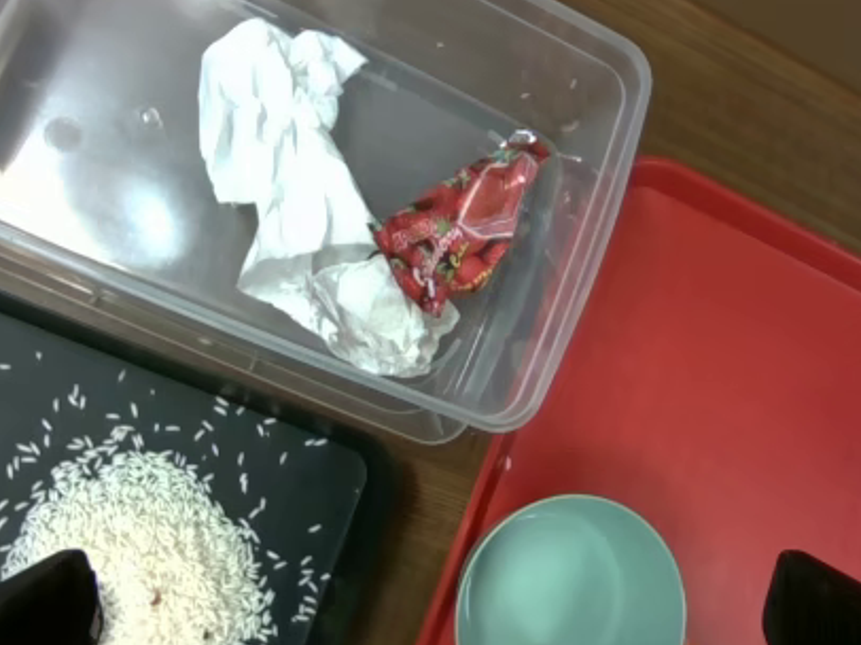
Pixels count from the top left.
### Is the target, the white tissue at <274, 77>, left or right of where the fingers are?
Left

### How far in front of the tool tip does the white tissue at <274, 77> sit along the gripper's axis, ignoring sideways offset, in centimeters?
28.6 centimeters

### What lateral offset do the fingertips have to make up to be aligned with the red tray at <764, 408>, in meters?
Right: 0.199 meters

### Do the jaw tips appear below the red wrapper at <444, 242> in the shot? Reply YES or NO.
YES

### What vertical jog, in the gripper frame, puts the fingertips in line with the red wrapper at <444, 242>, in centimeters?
Down: 3.7 centimeters

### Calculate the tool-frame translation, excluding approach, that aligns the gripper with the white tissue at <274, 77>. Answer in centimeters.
Left: 8.0 centimeters, up: 4.1 centimeters

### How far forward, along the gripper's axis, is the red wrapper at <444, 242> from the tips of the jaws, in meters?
0.269 meters

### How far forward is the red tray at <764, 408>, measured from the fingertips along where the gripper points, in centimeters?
28.8 centimeters

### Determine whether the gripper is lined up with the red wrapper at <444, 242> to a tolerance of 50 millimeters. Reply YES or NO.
YES

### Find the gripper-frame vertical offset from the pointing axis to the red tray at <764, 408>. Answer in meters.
Down: 0.147 meters

